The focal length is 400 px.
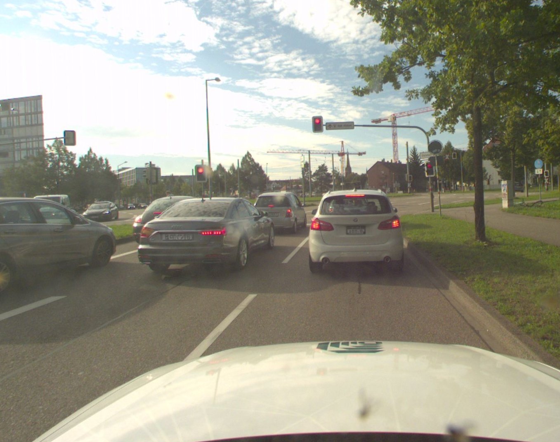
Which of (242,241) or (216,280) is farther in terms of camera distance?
(242,241)

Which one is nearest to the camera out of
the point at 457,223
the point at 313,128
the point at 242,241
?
the point at 242,241

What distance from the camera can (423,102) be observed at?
7965 millimetres

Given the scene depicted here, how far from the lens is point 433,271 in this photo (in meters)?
6.99

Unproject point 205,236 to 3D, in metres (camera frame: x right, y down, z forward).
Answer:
(-1.26, 0.25, 7.58)

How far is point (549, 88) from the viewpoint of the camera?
720cm

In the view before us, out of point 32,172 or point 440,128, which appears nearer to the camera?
point 440,128

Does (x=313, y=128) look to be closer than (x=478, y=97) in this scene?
No

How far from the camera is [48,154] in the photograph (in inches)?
3032

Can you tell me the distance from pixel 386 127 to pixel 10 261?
2081 centimetres

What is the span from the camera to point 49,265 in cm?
820

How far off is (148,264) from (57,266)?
6.11ft

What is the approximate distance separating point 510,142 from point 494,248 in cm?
2538

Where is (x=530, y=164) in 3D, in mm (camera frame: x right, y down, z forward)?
(22158, -4821, 32001)

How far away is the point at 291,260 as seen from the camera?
9146 millimetres

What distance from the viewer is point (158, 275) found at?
25.5 ft

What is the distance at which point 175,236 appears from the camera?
776cm

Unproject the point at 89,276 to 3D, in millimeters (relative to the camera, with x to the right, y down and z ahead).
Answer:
(-3594, 1039, 8649)

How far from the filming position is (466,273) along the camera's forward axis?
6.04 meters

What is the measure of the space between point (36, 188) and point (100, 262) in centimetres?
6895

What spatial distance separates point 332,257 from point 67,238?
17.1 feet

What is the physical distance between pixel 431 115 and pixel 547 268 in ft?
19.7

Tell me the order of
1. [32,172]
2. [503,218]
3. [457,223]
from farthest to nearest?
1. [32,172]
2. [503,218]
3. [457,223]
